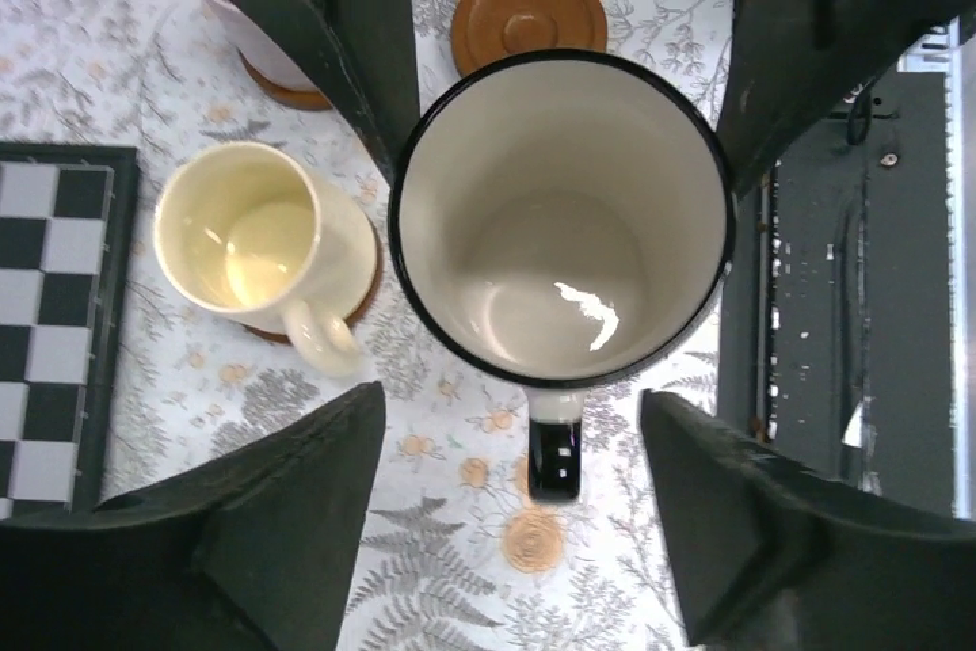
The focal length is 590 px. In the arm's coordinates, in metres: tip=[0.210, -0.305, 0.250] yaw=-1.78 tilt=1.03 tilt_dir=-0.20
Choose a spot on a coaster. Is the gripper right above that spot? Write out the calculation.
Coaster: pixel (499, 30)
Spot straight below the gripper: (512, 405)
Offset right in the picture ~ -0.017 m
Offset up in the picture ~ 0.267 m
Picture right, in the arm's axes = (cos(yaw), sin(yaw)) = (cos(-1.78), sin(-1.78)) = (-0.208, -0.978)
Picture up, in the arm's axes = (-sin(yaw), cos(yaw)) = (0.978, -0.208)
Move = offset right * picture right + offset up * picture up = -0.017 * (-0.208, -0.978) + 0.267 * (0.978, -0.208) = (0.265, -0.039) m
Goal = tip + move = (0.210, -0.305) + (0.265, -0.039) = (0.475, -0.344) m
Length of the move = sqrt(0.265**2 + (-0.039)**2) = 0.268 m
Lined up (within 0.02 m)? 0.268 >= 0.02, so no
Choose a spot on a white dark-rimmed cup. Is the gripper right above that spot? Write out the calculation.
White dark-rimmed cup: pixel (563, 202)
Spot straight below the gripper: (512, 405)
Offset right in the picture ~ 0.015 m
Offset up in the picture ~ 0.060 m
Picture right, in the arm's axes = (cos(yaw), sin(yaw)) = (cos(-1.78), sin(-1.78)) = (-0.208, -0.978)
Picture up, in the arm's axes = (-sin(yaw), cos(yaw)) = (0.978, -0.208)
Move = offset right * picture right + offset up * picture up = 0.015 * (-0.208, -0.978) + 0.060 * (0.978, -0.208) = (0.056, -0.027) m
Goal = tip + move = (0.210, -0.305) + (0.056, -0.027) = (0.266, -0.332) m
Length of the move = sqrt(0.056**2 + (-0.027)**2) = 0.062 m
Lined up (within 0.02 m)? 0.062 >= 0.02, so no
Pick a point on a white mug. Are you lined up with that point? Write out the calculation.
White mug: pixel (265, 233)
Spot straight below the gripper: (512, 405)
Offset right in the picture ~ -0.167 m
Offset up in the picture ~ 0.117 m
Picture right, in the arm's axes = (cos(yaw), sin(yaw)) = (cos(-1.78), sin(-1.78)) = (-0.208, -0.978)
Picture up, in the arm's axes = (-sin(yaw), cos(yaw)) = (0.978, -0.208)
Move = offset right * picture right + offset up * picture up = -0.167 * (-0.208, -0.978) + 0.117 * (0.978, -0.208) = (0.149, 0.139) m
Goal = tip + move = (0.210, -0.305) + (0.149, 0.139) = (0.359, -0.166) m
Length of the move = sqrt(0.149**2 + 0.139**2) = 0.204 m
Lined up (within 0.02 m)? 0.204 >= 0.02, so no
